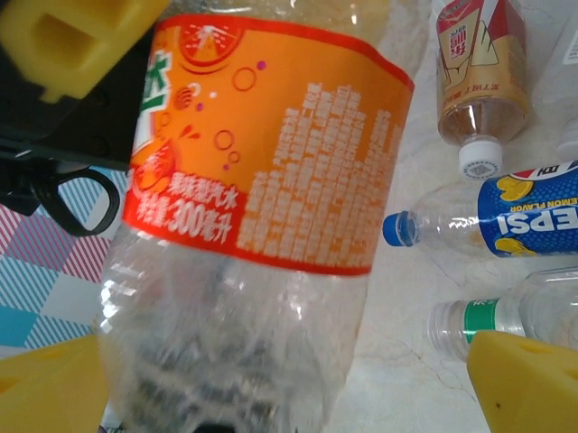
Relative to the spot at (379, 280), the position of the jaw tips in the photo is lower.
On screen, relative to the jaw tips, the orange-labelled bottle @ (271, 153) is higher.
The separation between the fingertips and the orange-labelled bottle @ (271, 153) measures 5.6 centimeters.
